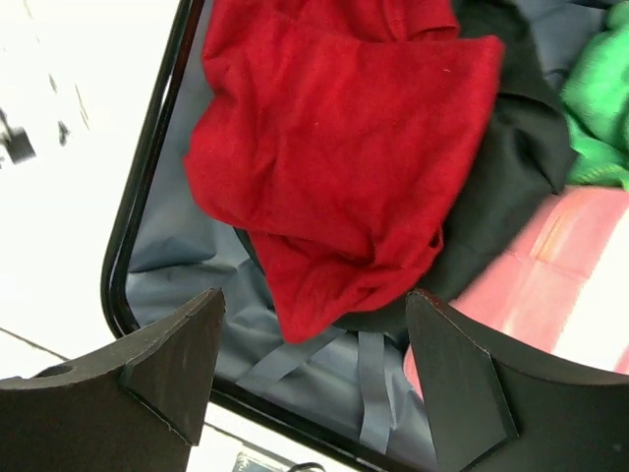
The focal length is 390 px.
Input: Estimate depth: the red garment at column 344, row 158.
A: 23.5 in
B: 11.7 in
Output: B: 11.7 in
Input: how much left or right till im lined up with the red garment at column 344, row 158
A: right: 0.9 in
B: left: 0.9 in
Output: A: right: 0.9 in
